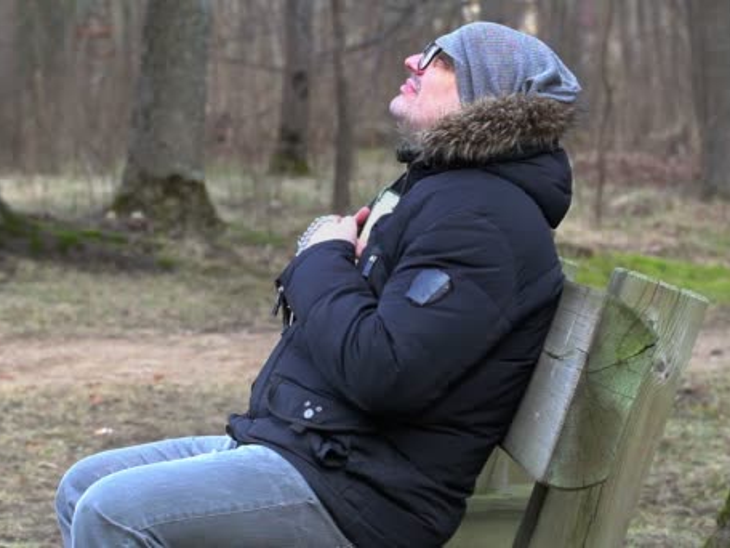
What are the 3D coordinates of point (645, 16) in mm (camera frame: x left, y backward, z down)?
(-5804, -30104, -5309)

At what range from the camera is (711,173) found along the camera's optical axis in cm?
1645

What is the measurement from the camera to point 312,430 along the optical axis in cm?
275

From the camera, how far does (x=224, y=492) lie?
270 centimetres

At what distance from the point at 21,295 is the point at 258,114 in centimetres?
694

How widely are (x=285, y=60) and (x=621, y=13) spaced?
29.3 feet

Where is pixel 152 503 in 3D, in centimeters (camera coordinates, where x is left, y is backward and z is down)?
(39, -265, 42)

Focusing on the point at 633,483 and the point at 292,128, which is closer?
the point at 633,483

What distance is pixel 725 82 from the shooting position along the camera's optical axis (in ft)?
55.2

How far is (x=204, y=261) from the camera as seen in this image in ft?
35.9

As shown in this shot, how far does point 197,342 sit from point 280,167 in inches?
323

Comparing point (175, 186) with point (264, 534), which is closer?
point (264, 534)

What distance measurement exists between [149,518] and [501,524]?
0.93 m

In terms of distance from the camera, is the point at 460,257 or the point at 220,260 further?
the point at 220,260

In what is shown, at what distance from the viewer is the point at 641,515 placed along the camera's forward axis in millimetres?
5137

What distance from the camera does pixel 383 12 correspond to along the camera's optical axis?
18.6 m

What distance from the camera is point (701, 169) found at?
1692cm

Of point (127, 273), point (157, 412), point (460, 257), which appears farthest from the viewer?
point (127, 273)

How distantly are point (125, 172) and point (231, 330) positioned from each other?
11.5 ft

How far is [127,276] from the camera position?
10.4m

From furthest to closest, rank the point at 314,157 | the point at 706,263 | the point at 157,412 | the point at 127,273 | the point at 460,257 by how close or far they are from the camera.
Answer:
the point at 314,157 → the point at 706,263 → the point at 127,273 → the point at 157,412 → the point at 460,257

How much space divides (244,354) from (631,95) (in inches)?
563

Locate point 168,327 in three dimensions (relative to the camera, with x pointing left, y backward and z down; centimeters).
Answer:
(123, -910, 34)
